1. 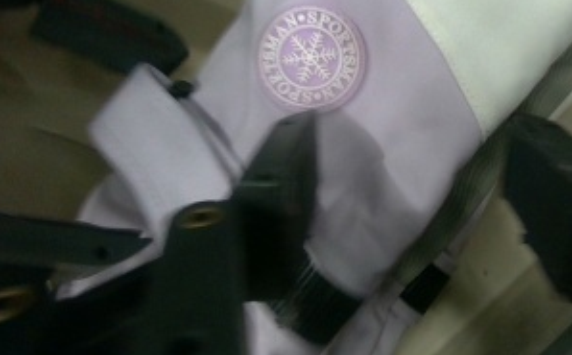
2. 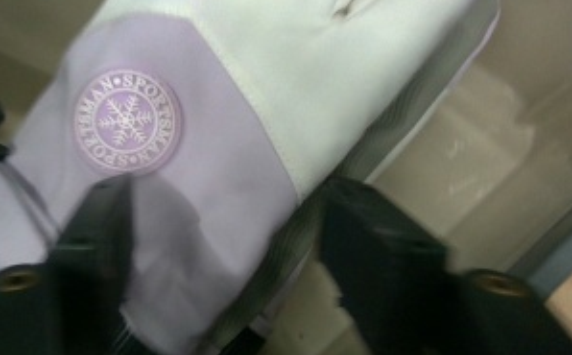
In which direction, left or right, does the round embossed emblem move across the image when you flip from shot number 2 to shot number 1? Right.
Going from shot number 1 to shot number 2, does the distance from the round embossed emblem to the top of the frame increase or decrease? Increase.
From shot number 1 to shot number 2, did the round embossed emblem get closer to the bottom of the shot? Yes.
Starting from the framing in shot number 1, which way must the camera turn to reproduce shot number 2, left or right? Right.
